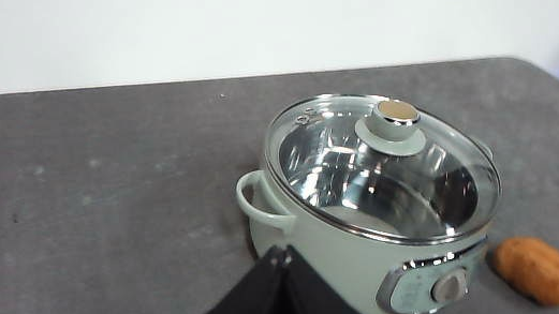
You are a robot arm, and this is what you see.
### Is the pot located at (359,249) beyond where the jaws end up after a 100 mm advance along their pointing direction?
Yes

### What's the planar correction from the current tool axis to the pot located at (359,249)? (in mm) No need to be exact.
66 mm to the right, 140 mm down

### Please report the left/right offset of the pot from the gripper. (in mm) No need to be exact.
66 mm to the right

